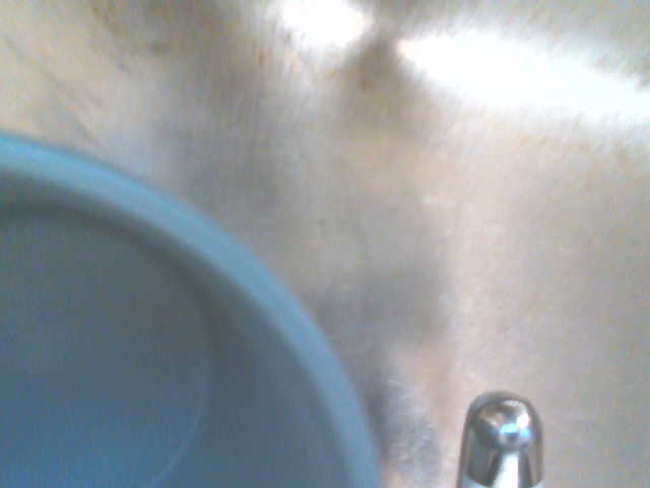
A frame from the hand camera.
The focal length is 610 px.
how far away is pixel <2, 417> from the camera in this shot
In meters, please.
0.125 m

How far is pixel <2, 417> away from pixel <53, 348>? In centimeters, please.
1.7 cm

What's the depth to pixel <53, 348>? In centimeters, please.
12.7 cm

